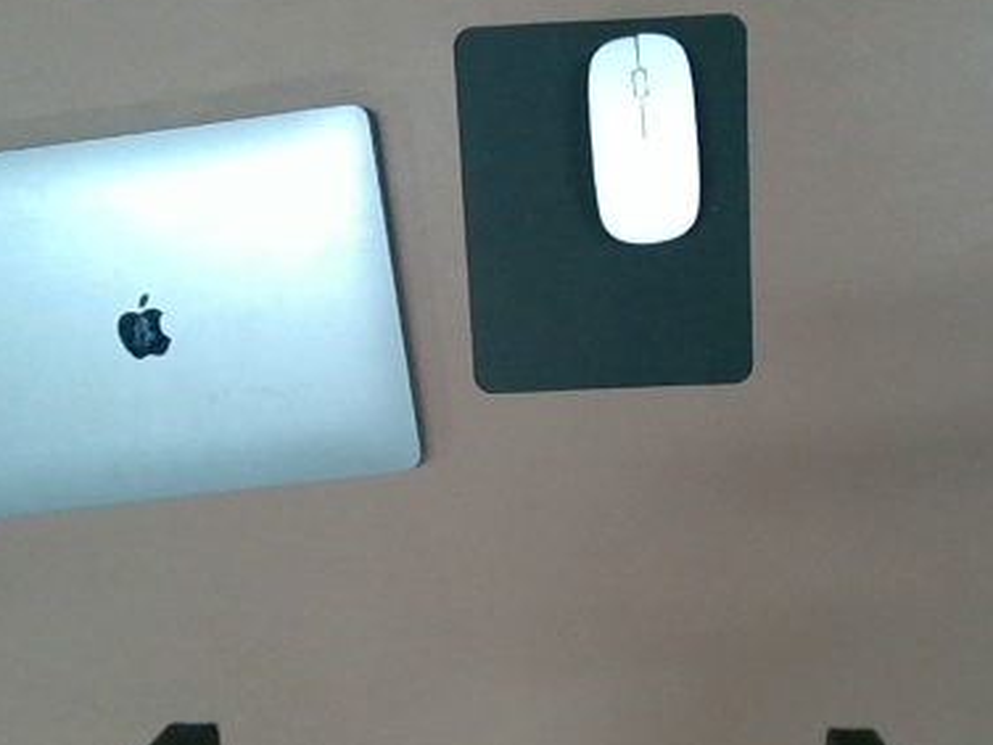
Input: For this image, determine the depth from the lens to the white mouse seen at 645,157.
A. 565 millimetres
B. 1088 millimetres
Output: A. 565 millimetres
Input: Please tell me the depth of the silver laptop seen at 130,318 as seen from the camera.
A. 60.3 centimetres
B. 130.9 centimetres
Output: A. 60.3 centimetres
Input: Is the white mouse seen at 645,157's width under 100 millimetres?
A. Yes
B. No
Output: A. Yes
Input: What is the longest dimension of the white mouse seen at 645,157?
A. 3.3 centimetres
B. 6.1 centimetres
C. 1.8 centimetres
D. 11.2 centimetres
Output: D. 11.2 centimetres
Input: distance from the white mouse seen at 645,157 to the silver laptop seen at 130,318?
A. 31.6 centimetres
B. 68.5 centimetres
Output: A. 31.6 centimetres
